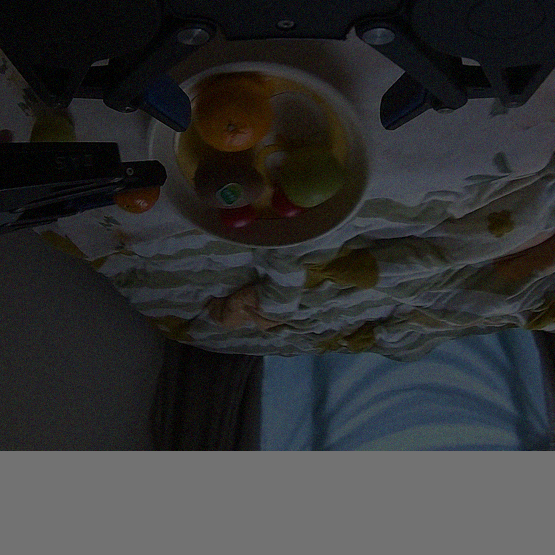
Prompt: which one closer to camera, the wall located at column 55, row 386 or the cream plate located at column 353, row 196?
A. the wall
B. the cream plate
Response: B

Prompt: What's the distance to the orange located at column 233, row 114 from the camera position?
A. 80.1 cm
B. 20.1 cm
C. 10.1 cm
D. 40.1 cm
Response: B

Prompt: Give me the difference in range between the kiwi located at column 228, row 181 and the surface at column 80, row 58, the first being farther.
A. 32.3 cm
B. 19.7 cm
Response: B

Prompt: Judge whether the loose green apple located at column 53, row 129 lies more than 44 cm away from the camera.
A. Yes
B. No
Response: B

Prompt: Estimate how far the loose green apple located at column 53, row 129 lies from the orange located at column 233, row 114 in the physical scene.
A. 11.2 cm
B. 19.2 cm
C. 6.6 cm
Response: B

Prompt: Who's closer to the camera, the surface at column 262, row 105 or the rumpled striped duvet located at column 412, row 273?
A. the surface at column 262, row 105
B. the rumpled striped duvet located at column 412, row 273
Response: A

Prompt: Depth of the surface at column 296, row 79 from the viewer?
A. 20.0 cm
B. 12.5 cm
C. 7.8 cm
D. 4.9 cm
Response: A

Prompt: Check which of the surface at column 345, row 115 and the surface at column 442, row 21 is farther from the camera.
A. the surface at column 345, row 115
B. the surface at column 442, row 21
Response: A

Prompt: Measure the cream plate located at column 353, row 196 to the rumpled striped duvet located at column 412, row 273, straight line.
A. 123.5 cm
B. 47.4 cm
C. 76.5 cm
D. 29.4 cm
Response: B

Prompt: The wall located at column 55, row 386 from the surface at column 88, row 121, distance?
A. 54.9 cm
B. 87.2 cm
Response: B

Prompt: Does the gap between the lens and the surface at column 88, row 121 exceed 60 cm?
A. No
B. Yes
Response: A

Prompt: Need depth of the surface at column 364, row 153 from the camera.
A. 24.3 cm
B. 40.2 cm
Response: A

